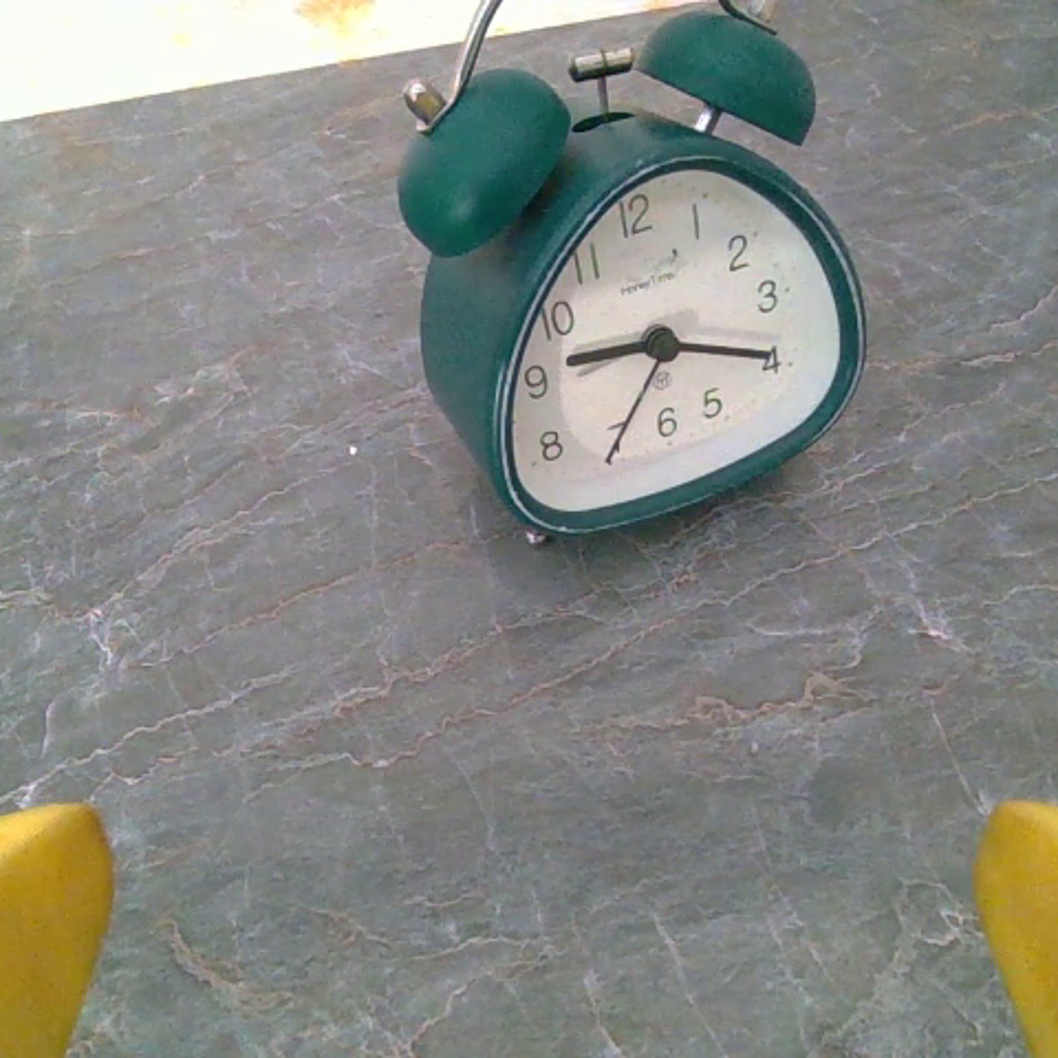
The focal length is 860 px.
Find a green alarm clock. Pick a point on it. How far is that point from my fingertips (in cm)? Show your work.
Where the fingertips would meet: at (543, 845), depth ~ 9.3 cm
Green alarm clock: at (642, 329), depth ~ 16.6 cm
Ahead = object depth - fingertip depth = 16.6 - 9.3 = 7.3 cm
Right of the fingertips ~ 1.9 cm
Down from the fingertips ~ -7.2 cm
Distance = sqrt(ahead**2 + right**2 + down**2) = sqrt(7.3**2 + 1.9**2 + (-7.2)**2) = 10.4 cm
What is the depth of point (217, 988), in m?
0.151
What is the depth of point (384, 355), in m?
0.256
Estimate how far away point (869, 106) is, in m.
0.316
